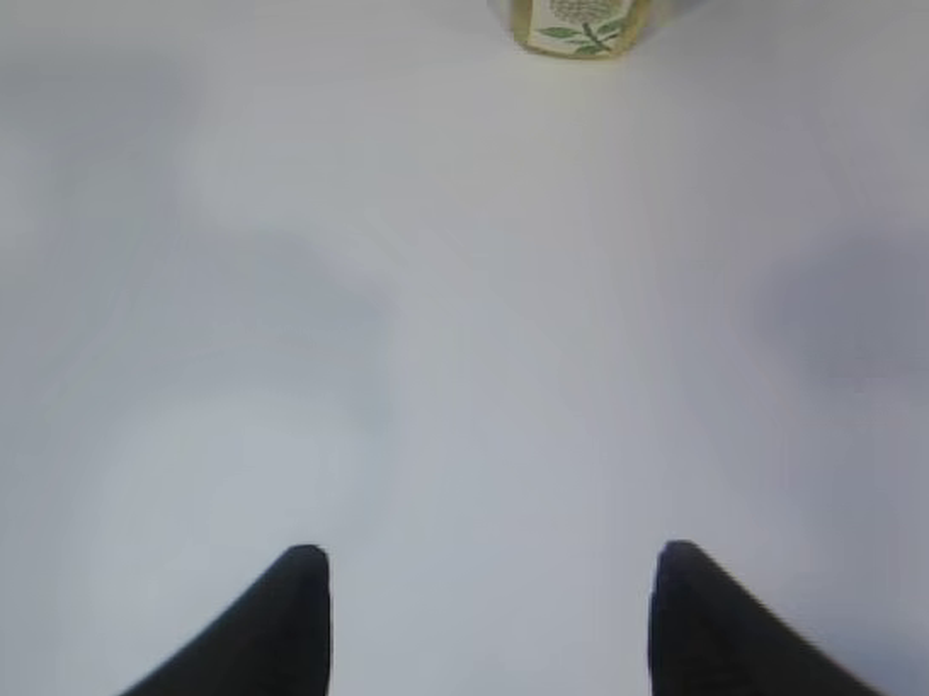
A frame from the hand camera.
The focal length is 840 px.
[request] Where does the bottle sit laterally compared with the fingertips? [inches]
[reply] 1.6 inches right
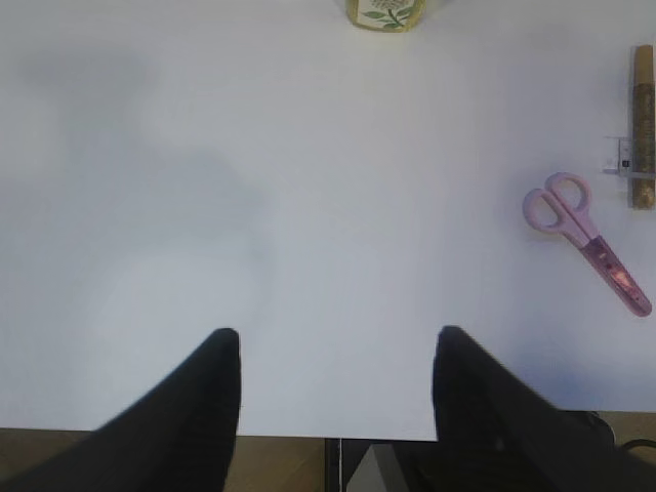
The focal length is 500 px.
[request] Where does the bottle sit laterally compared with the fingertips? [inches]
[reply] 1.7 inches right
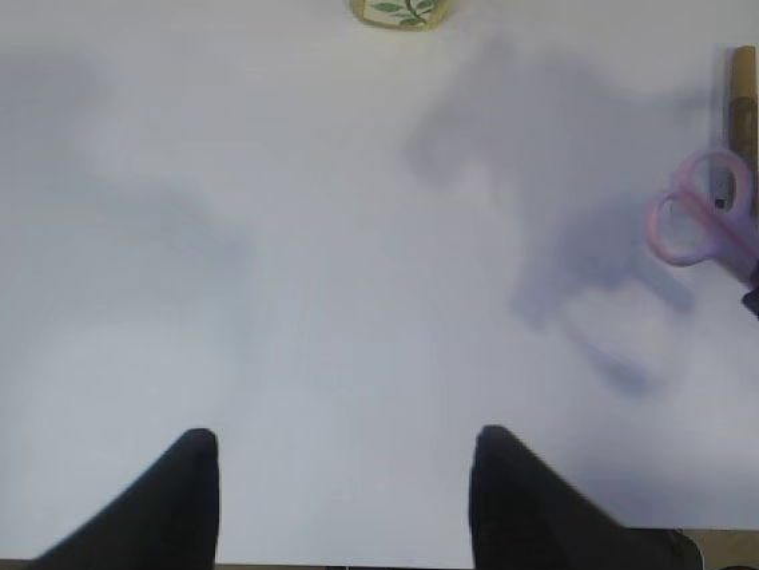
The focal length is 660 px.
[request] Where does the pen holder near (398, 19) sit laterally compared with the fingertips? [inches]
[reply] 1.4 inches right
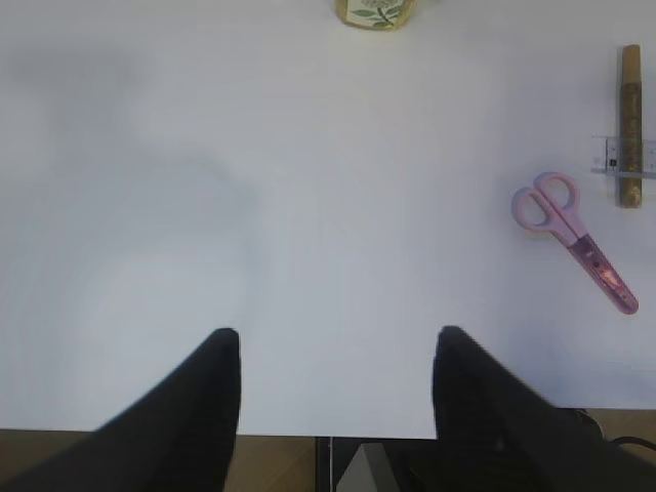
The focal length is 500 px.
[request] Where does the bottle sit laterally compared with the fingertips? [inches]
[reply] 1.1 inches right
